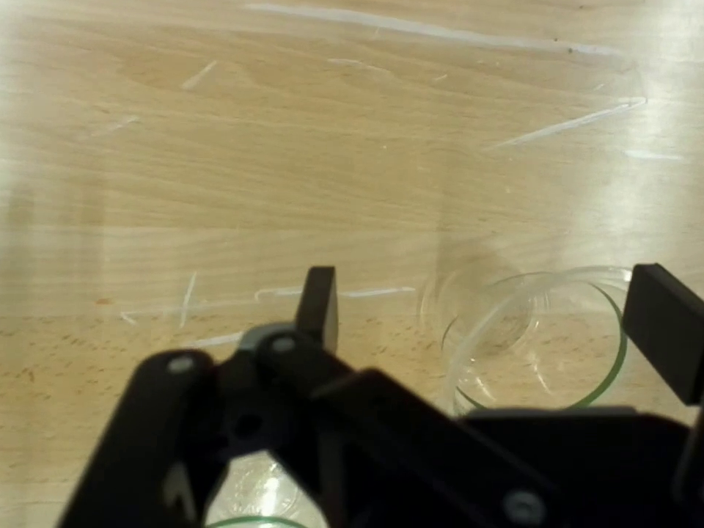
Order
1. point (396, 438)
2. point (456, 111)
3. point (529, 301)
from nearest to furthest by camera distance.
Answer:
point (396, 438) → point (456, 111) → point (529, 301)

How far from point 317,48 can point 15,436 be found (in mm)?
233

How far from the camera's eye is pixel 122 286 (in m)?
0.26

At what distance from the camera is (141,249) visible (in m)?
0.26

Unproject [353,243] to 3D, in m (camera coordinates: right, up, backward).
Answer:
(0.001, 0.010, -0.259)

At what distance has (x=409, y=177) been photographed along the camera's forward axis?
253mm

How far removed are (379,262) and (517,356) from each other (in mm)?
91

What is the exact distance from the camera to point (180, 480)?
0.294 feet

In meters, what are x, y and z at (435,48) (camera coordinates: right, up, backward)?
(0.038, 0.098, -0.240)

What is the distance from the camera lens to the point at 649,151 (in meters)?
0.26

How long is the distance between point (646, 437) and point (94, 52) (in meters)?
0.25

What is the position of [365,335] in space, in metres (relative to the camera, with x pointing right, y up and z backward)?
(0.007, -0.036, -0.271)

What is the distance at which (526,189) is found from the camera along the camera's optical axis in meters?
0.26

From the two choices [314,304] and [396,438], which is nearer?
[396,438]

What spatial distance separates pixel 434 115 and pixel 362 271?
0.08m

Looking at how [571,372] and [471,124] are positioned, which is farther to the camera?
[571,372]

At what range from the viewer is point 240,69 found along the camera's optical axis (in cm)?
23.8

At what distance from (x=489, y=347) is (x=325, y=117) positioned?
142mm

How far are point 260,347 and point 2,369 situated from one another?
8.26 inches

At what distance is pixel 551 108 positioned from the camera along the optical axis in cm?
24.8

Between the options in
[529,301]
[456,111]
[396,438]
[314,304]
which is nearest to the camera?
[396,438]

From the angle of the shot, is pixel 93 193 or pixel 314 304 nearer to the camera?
pixel 314 304

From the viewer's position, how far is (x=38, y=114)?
24.0 cm
